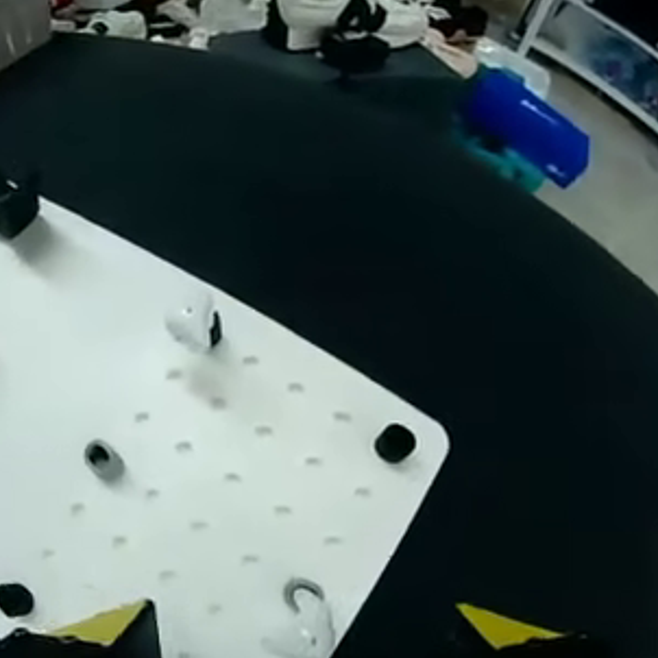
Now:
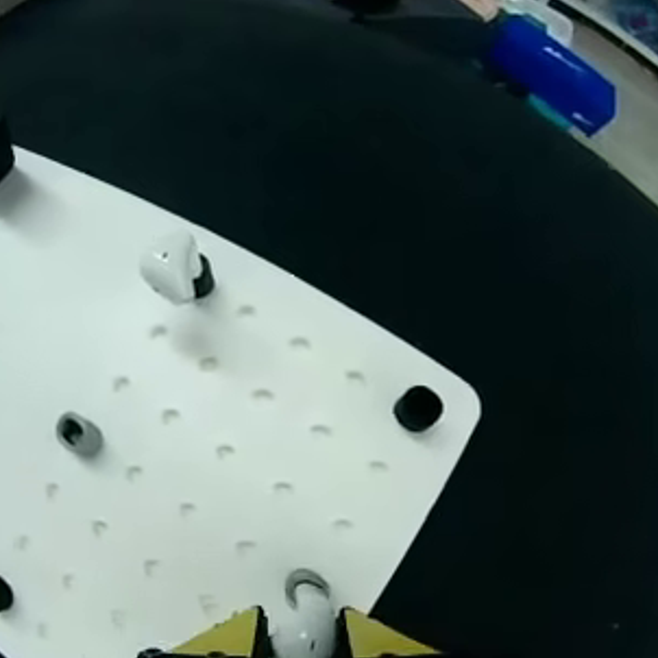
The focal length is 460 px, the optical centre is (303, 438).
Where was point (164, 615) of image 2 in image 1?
[176, 618]
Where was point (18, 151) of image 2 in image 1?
[43, 201]
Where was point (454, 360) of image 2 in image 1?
[426, 403]
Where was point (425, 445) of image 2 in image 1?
[402, 474]
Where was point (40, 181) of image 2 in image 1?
[64, 232]
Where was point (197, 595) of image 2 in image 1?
[206, 601]
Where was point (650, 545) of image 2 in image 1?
[607, 561]
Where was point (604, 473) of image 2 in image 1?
[561, 499]
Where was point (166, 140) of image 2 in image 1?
[178, 202]
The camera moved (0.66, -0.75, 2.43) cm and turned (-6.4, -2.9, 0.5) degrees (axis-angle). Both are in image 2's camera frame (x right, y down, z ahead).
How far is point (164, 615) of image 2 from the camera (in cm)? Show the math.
In image 1: (176, 618)
Lens distortion: too large to triangulate
Estimated depth ≈ 12.3 cm
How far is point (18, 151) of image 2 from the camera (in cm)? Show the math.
In image 1: (43, 201)
Lens distortion: too large to triangulate
Estimated depth ≈ 14.9 cm
